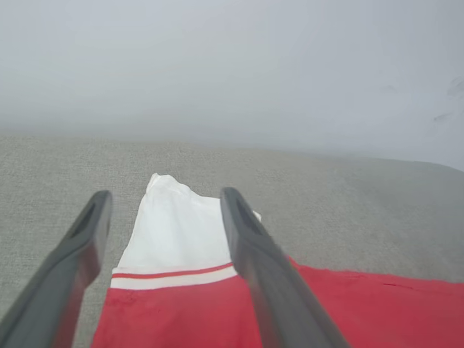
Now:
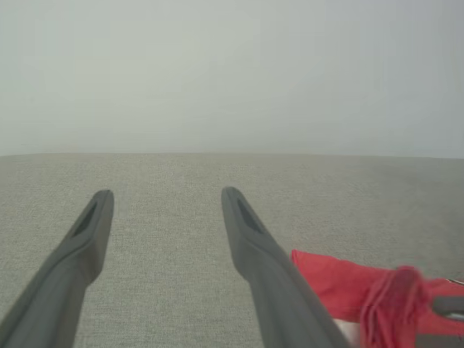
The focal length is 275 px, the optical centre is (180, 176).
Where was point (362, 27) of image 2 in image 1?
[362, 5]
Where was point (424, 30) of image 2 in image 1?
[423, 19]
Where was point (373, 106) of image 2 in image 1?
[351, 97]
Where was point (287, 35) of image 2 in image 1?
[277, 2]
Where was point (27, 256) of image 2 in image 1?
out of view
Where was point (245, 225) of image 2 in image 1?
on the gripper
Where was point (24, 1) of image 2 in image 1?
out of view
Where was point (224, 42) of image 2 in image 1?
out of view
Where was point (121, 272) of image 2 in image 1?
out of view
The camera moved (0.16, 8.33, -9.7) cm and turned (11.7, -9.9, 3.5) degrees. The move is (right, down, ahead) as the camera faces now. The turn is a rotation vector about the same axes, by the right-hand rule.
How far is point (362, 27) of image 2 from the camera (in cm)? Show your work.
Same point in image 1: (362, 5)
Lens distortion: too large to triangulate
Estimated depth ≈ 53.9 cm
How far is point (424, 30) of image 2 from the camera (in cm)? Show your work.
Same point in image 1: (423, 19)
Lens distortion: too large to triangulate
Estimated depth ≈ 54.2 cm
